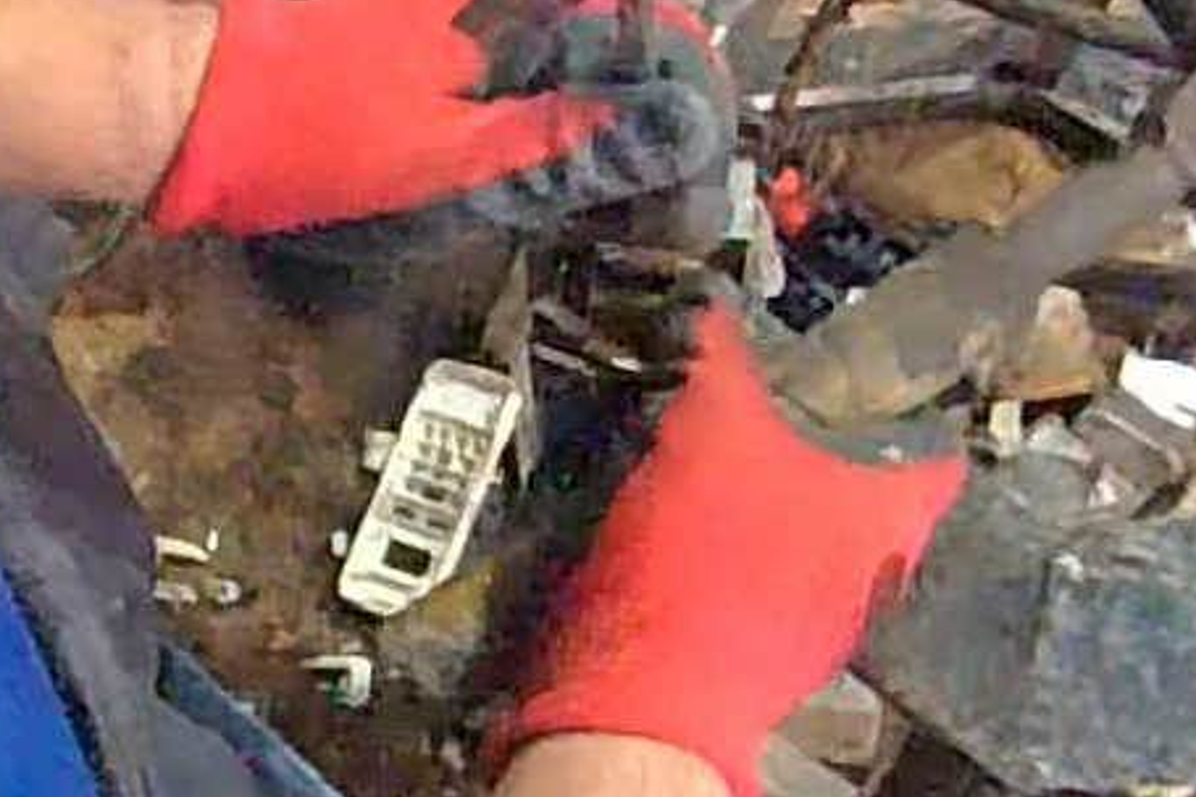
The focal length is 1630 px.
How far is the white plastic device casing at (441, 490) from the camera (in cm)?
83.0
